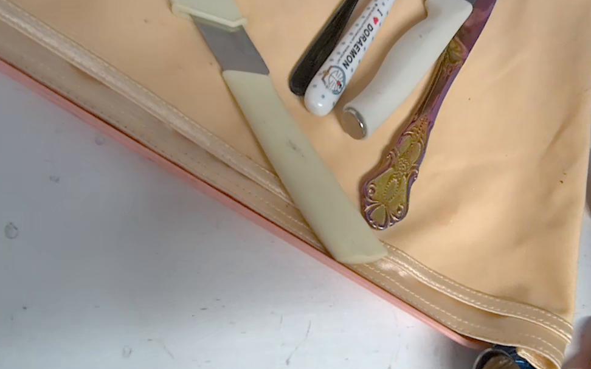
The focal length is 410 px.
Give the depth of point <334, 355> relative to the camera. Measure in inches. 7.4 in.
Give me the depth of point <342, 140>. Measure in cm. 20.7 cm.
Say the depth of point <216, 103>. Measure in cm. 19.5 cm.
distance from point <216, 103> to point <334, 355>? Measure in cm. 12.2 cm.
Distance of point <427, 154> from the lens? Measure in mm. 220 mm.
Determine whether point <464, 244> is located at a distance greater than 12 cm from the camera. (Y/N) Y.
